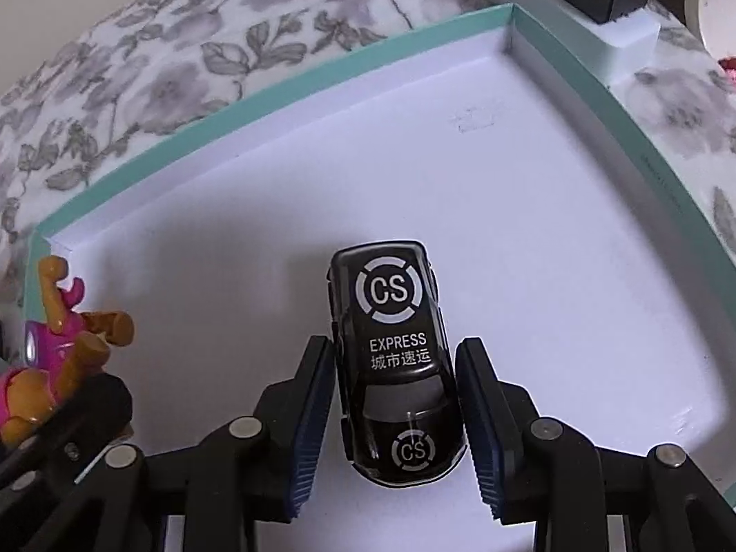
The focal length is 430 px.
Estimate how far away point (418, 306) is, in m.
0.109
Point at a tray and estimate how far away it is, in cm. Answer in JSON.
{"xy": [469, 137], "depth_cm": 18.7}
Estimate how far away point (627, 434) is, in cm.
12.2
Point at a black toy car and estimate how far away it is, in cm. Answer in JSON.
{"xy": [400, 403], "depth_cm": 9.8}
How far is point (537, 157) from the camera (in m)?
0.177
